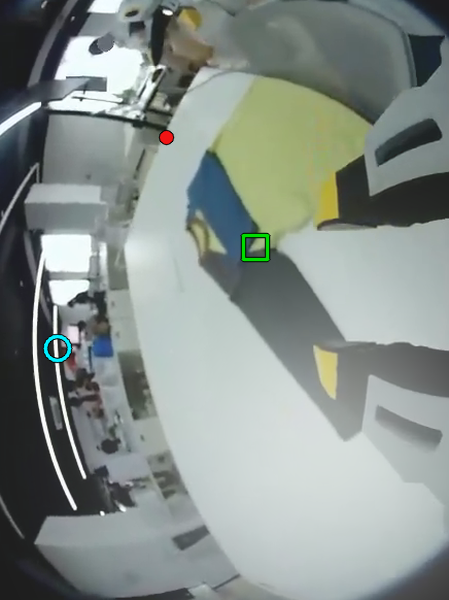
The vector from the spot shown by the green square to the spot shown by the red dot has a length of 79.8 centimeters.
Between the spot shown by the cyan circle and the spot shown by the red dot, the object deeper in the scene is the spot shown by the cyan circle.
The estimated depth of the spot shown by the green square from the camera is 36.0 centimeters.
